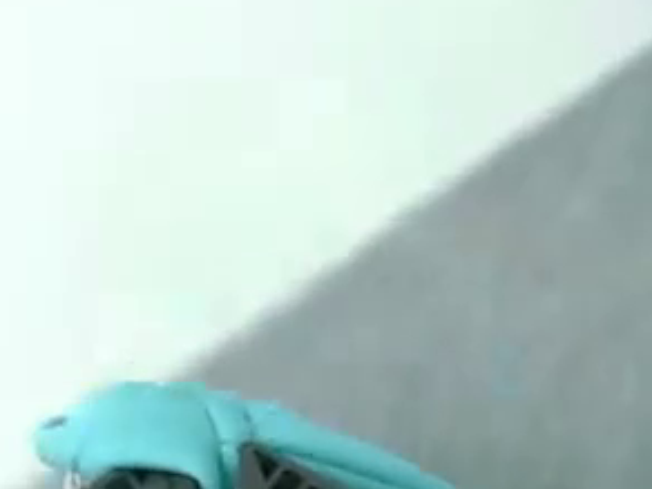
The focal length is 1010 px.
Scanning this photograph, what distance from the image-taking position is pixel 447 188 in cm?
62.4

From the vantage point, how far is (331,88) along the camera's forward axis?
0.540 metres

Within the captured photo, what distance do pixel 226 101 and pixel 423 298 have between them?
159 mm

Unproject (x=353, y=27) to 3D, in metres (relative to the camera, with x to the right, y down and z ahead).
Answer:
(0.014, -0.112, 0.529)

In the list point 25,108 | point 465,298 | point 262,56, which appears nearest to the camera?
point 25,108

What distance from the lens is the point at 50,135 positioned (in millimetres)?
462

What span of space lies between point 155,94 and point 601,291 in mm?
255

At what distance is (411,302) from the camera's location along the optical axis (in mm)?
570

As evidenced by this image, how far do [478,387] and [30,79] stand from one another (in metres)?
0.265

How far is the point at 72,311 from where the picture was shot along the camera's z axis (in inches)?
19.97

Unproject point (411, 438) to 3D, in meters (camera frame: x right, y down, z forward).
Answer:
(0.043, 0.097, 0.502)

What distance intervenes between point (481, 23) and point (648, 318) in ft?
0.616

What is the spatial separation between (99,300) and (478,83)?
255mm

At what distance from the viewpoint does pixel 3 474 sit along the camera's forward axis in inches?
20.64

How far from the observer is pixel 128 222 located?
0.504 metres

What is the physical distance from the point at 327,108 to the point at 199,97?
79 millimetres

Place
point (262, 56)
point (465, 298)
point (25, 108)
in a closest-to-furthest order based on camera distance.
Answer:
point (25, 108) < point (262, 56) < point (465, 298)

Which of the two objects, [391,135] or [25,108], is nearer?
[25,108]

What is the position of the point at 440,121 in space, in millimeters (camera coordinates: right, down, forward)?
(67, -72, 598)

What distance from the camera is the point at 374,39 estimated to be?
54.0cm

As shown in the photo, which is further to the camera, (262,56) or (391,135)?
(391,135)

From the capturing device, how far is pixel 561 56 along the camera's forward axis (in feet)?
2.073
